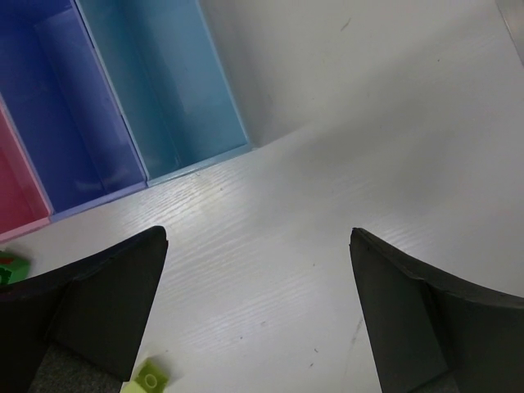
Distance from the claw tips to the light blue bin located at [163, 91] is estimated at 0.19 metres.
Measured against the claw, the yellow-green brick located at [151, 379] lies left.
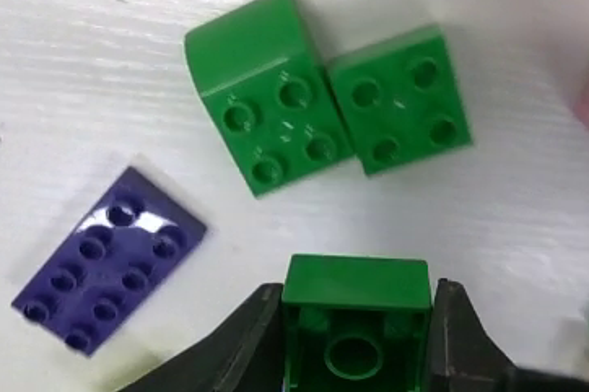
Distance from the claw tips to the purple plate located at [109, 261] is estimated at 0.09 metres.
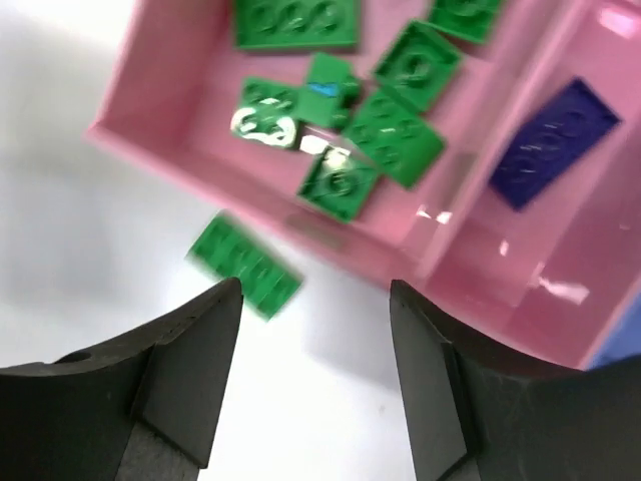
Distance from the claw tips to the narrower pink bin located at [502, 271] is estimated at 0.12 metres.
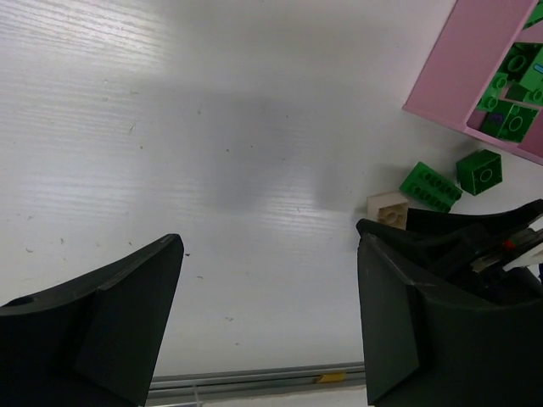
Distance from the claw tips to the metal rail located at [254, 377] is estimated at 0.32 metres.
